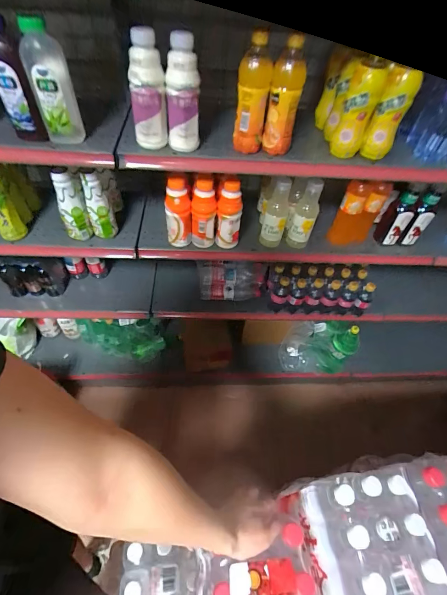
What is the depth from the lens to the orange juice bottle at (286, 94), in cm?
63.7
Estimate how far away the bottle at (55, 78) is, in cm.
61.6
